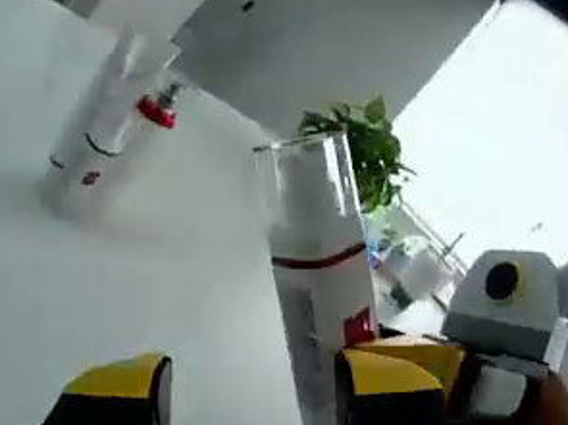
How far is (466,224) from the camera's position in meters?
2.34

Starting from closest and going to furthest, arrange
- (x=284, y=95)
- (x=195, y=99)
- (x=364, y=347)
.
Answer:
(x=364, y=347) < (x=195, y=99) < (x=284, y=95)

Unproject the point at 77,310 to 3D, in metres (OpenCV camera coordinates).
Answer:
(-0.150, 0.076, 0.269)

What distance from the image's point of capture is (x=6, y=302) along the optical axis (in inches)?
8.63

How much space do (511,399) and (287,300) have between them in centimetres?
11.1

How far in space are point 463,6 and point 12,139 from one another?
2.98m

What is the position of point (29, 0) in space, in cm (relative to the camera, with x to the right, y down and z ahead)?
(-57.5, -47.3, 70.0)

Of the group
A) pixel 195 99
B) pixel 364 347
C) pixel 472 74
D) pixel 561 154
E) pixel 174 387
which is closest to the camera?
pixel 364 347

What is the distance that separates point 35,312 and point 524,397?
0.30 m

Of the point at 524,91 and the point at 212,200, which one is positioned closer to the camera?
the point at 212,200

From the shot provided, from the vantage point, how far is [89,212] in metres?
0.35

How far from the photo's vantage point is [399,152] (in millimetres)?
1230

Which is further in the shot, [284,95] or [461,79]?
[284,95]

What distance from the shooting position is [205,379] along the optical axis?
320 mm

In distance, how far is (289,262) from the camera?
0.432 ft

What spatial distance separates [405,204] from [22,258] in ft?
8.12

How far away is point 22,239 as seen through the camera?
0.27 meters

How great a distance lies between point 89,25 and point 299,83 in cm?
213.9

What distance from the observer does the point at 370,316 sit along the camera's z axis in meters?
0.14

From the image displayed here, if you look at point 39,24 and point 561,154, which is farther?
point 561,154

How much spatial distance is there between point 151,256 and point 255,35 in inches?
122.88

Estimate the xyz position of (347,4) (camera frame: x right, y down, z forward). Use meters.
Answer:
(0.521, -1.584, 2.827)

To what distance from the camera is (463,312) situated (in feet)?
0.75
